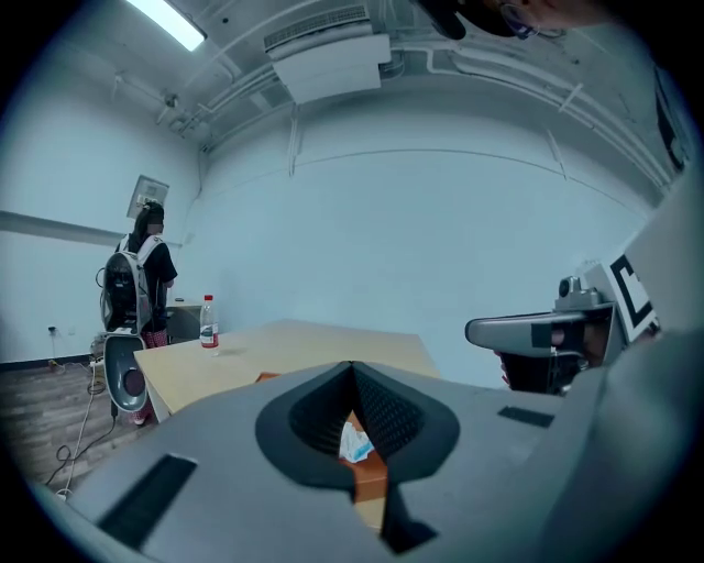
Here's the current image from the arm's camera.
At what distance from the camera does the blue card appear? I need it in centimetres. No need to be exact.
I don't see a blue card.

How far apart, point to point, are point (238,360) and point (226,164)? I need it in centimetres. No need to be exact.
260 cm

How far off is point (308,239) from whoever took this picture? I need it in centimetres. No need to be exact.
130 cm

Do you see a bottle anywhere?
yes

